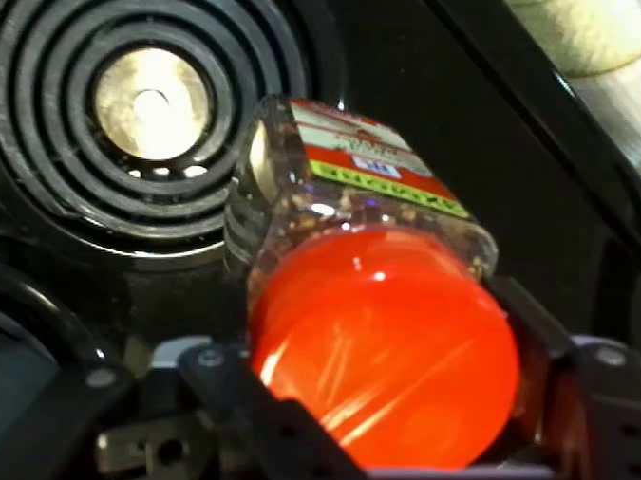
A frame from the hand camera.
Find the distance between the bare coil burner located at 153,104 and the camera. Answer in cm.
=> 32.3 cm
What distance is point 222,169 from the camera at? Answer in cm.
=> 34.3 cm
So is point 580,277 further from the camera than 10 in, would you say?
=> yes
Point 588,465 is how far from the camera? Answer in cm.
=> 9.4 cm
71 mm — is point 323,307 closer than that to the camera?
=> no
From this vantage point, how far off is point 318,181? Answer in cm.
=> 17.2 cm
